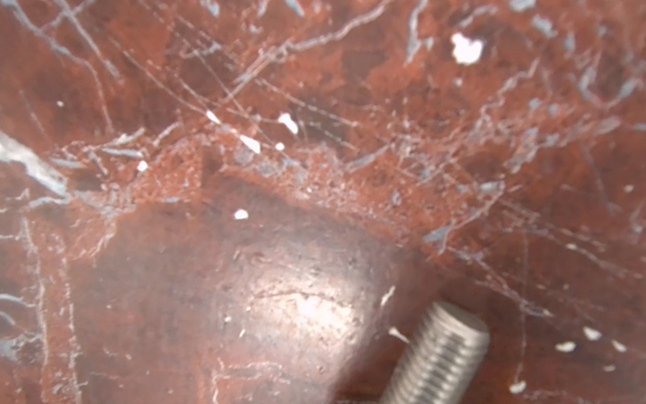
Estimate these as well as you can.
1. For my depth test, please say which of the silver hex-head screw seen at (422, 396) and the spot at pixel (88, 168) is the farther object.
The spot at pixel (88, 168) is the farther one.
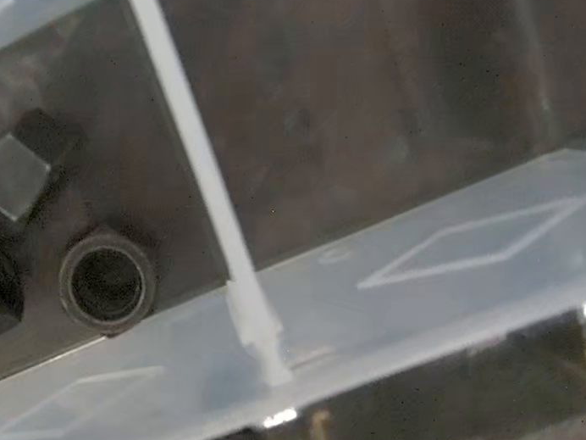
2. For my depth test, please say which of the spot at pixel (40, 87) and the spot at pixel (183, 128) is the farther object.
The spot at pixel (40, 87) is the farther one.
